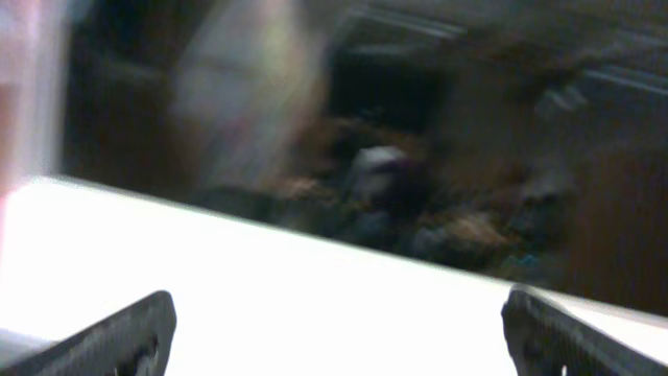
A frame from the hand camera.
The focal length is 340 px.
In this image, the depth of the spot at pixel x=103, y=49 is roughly 1394 millimetres.
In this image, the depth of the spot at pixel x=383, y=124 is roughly 1800 millimetres.
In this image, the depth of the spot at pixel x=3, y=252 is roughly 496 millimetres.
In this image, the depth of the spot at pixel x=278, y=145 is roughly 1685 millimetres.
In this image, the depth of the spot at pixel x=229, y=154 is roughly 1617 millimetres.
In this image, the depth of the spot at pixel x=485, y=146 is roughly 1821 millimetres.
